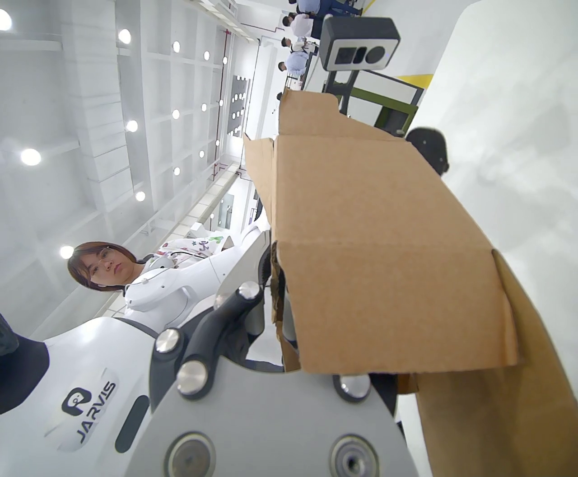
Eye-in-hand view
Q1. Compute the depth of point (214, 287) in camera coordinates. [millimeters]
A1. approx. 523 mm

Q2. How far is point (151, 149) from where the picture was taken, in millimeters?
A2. approx. 4758 mm

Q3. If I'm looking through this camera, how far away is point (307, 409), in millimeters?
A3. approx. 48 mm

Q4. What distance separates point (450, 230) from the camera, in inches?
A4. approx. 2.9 in

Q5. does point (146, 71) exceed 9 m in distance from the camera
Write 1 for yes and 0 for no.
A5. 0

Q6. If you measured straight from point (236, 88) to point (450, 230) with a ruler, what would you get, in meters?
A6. approx. 7.294 m

